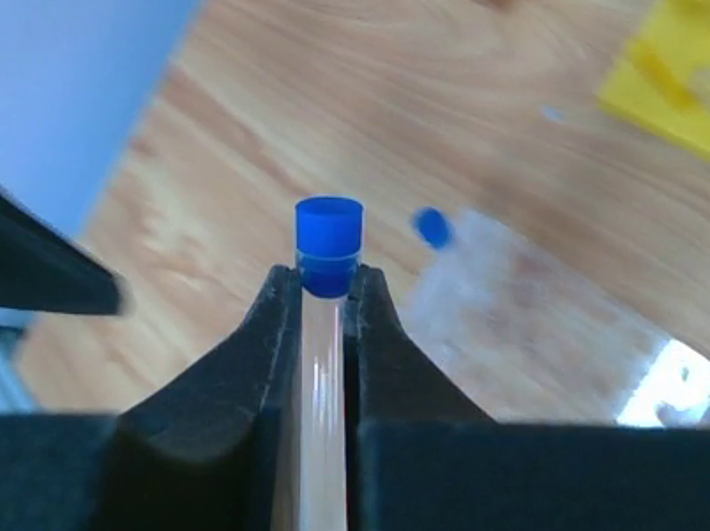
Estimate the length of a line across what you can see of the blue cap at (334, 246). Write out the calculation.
Physical span ≈ 1.1 cm
Edge pixels: (297, 246), (361, 246)
Span in the image = 361 − 297 = 64 px
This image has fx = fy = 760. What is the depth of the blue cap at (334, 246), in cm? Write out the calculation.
Depth = focal length × physical span / span in the image = 760 × 1.1 / 64 = 13.1 cm
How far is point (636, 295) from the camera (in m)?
0.334
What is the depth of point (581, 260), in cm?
35.1
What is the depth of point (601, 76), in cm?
36.4
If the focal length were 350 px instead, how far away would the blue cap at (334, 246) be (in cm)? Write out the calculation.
Depth = focal length × physical span / span in the image = 350 × 1.1 / 64 = 6.0 cm
